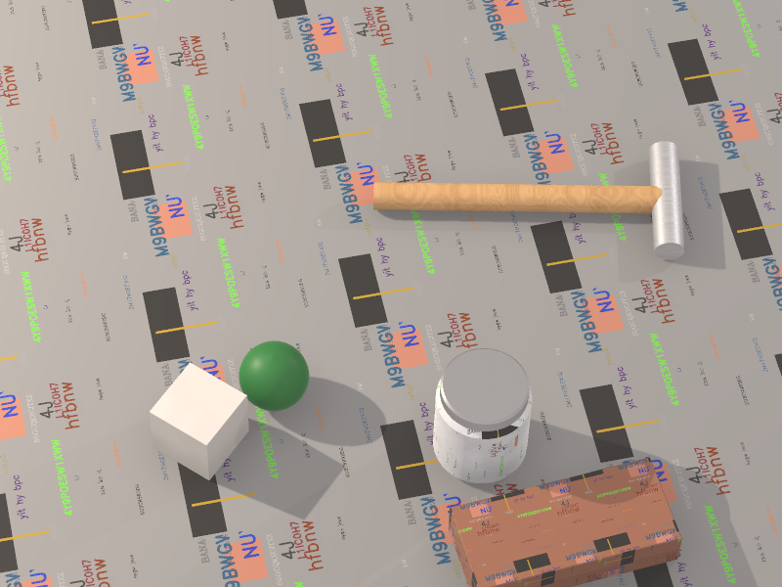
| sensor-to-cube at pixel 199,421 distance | 7.8ft |
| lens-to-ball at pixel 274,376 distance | 7.9ft |
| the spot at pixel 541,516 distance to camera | 7.8ft |
